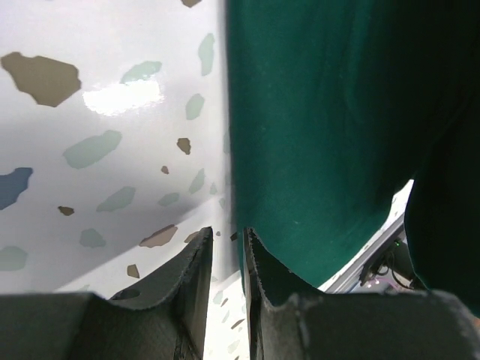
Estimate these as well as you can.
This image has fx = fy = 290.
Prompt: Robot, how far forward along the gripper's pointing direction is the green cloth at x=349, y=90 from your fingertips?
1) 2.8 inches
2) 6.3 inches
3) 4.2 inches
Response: 3

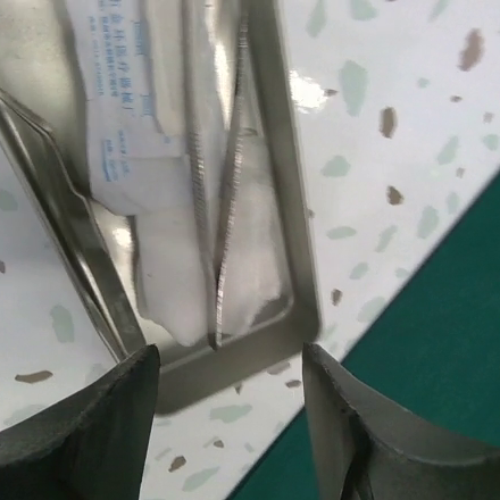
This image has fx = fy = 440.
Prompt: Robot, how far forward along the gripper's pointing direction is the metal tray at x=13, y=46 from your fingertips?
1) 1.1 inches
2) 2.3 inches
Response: 2

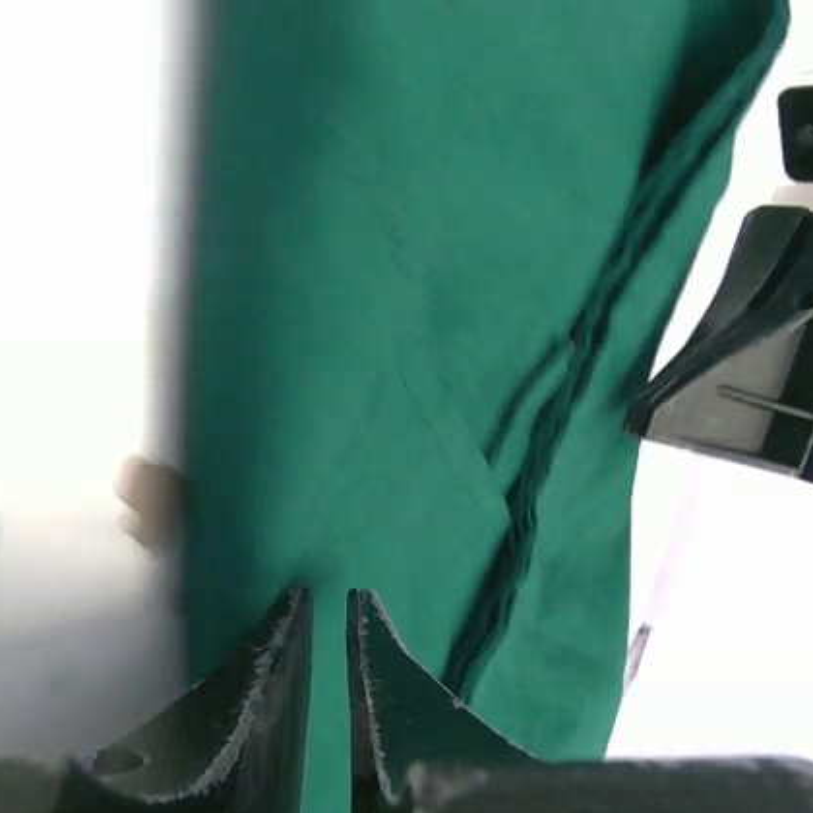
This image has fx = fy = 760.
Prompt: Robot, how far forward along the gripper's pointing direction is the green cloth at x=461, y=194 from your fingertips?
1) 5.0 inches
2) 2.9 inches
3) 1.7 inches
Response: 2

